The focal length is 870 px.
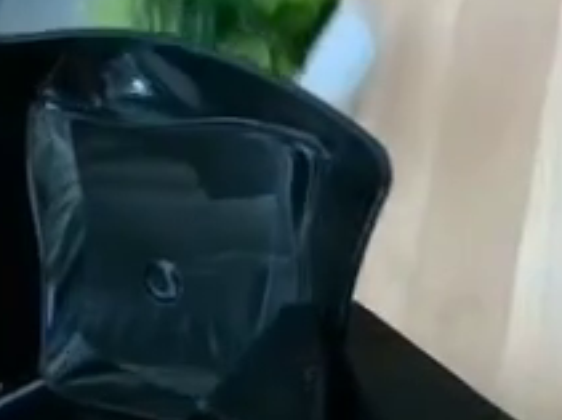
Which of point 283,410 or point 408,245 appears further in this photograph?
point 408,245

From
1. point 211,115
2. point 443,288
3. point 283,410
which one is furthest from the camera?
point 443,288

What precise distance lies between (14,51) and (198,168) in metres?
0.03

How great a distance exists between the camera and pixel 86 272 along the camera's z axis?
0.13m

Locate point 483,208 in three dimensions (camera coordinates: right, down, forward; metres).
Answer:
(0.093, -0.001, 0.407)

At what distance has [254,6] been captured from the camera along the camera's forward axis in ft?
1.14

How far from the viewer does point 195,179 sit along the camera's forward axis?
0.399 feet

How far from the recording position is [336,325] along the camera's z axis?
3.97 inches

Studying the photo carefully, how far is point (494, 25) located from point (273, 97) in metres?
0.33

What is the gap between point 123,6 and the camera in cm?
36.3

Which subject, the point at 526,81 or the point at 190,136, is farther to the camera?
the point at 526,81

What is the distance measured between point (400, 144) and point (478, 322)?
96 millimetres

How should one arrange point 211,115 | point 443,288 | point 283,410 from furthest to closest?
point 443,288 > point 211,115 > point 283,410

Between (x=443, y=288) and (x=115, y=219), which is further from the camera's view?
(x=443, y=288)

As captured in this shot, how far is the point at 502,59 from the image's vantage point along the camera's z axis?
1.375 ft

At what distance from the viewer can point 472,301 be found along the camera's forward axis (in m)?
0.40

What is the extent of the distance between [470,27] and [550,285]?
5.26 inches

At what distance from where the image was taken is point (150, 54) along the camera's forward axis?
0.12 m

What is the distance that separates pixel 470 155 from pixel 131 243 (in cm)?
31.3

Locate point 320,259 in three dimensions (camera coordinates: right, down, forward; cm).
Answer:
(0.5, 0.7, 11.7)

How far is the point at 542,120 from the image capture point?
1.325 feet

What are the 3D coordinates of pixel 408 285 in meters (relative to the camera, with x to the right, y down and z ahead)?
(0.060, 0.036, 0.415)
